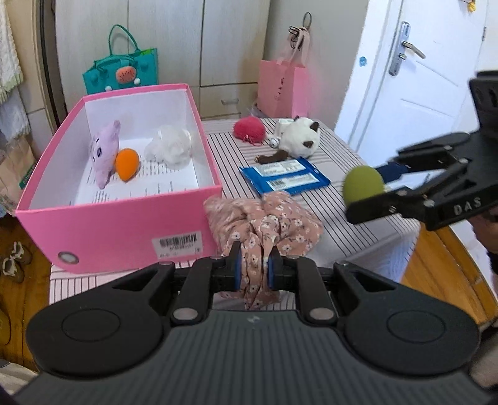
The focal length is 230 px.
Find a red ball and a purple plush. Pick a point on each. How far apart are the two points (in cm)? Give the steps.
Red ball: at (249, 131), depth ≈ 44.2 cm
Purple plush: at (103, 152), depth ≈ 29.8 cm
Difference in the image plane ≈ 22.7 cm
Depth difference = 44.2 − 29.8 = 14.4 cm
Straight-line distance = √(difference in the image plane² + depth difference²) = √(22.7² + 14.4²) = 26.9 cm
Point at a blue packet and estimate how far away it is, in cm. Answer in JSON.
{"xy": [284, 179], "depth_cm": 36.0}
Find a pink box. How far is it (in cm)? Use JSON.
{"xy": [124, 230], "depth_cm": 18.4}
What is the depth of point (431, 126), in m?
0.90
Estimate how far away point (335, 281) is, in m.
0.09
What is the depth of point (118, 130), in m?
0.30
